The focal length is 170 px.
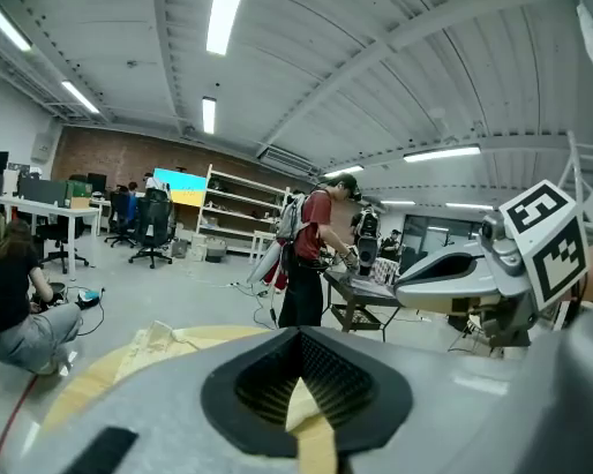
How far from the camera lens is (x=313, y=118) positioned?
2.674m

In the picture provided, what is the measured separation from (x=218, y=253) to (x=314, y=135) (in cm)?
304.4

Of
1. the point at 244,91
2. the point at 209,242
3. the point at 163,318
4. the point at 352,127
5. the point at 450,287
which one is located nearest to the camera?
the point at 450,287

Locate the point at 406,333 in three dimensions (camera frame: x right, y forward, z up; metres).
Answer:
(1.488, 1.933, -1.301)

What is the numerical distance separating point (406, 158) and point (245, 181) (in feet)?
11.050

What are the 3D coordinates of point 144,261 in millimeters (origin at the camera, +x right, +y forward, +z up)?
(-2448, 2281, -377)

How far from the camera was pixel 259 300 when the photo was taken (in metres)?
2.163

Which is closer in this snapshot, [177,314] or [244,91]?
[177,314]

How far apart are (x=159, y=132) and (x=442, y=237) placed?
833.6 cm

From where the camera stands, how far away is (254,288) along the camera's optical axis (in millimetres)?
2503

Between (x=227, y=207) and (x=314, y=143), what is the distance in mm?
2570

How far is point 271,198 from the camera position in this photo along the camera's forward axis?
483.7 centimetres

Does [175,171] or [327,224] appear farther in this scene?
[175,171]

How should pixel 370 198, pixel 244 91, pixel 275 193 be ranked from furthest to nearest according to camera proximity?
pixel 370 198
pixel 275 193
pixel 244 91

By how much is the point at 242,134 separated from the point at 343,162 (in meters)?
2.517

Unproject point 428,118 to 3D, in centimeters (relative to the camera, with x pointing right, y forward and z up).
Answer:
(181.3, 179.5, 165.4)

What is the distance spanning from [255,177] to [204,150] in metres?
1.515

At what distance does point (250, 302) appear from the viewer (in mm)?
2045

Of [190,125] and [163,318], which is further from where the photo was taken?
[190,125]

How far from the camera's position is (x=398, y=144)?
8.925 ft

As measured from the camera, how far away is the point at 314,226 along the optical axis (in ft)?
4.278

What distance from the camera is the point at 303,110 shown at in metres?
2.256

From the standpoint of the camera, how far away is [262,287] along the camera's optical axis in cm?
262.2
